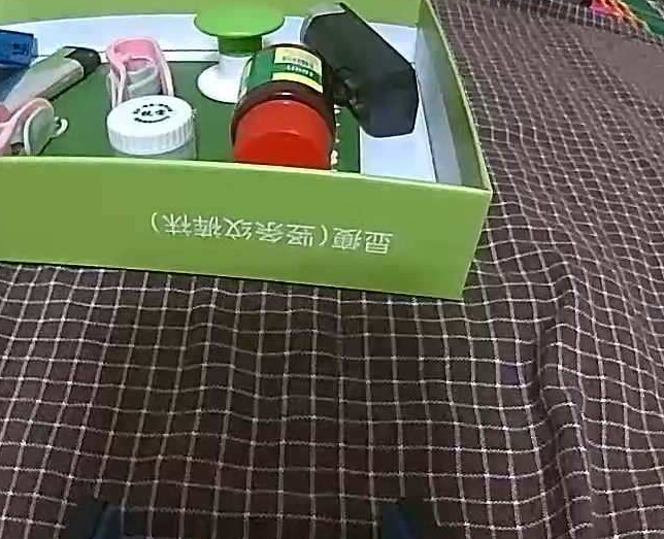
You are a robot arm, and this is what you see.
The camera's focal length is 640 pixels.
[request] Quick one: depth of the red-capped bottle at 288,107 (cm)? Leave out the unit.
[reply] 17.1
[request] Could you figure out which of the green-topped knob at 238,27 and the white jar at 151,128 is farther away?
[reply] green-topped knob
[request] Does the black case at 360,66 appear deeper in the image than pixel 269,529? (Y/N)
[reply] Y
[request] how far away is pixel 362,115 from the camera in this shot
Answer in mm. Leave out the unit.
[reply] 212
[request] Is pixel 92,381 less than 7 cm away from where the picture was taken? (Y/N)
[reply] N
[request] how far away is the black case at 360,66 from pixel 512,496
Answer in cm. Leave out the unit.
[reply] 14.2
